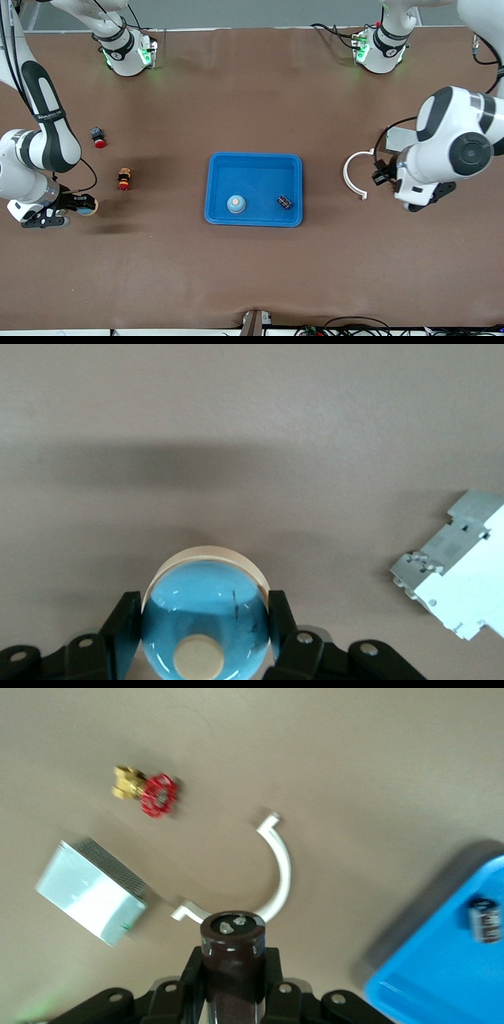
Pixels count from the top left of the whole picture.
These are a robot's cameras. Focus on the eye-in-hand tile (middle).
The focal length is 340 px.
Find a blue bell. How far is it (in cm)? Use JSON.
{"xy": [204, 631], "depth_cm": 13.1}
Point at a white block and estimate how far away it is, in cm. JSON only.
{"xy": [459, 573], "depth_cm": 18.5}
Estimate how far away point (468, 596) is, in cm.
18.6
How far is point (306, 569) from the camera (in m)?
0.224
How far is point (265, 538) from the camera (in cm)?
22.4
